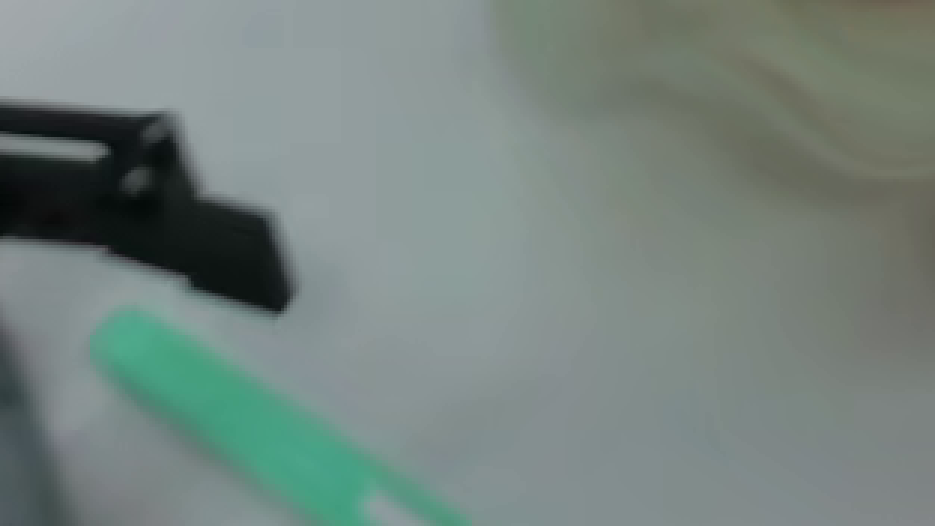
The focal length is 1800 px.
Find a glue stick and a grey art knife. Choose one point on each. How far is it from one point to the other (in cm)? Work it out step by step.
Glue stick: at (306, 473), depth ≈ 35.0 cm
Grey art knife: at (25, 509), depth ≈ 36.6 cm
Difference across the image ≈ 5.9 cm
Depth difference = 36.6 − 35.0 = 1.6 cm
Total distance = √(difference across the image² + depth difference²) = √(5.9² + 1.6²) = 6.1 cm
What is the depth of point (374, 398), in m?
0.370
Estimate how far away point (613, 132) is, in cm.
39.8
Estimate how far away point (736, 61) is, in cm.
39.3
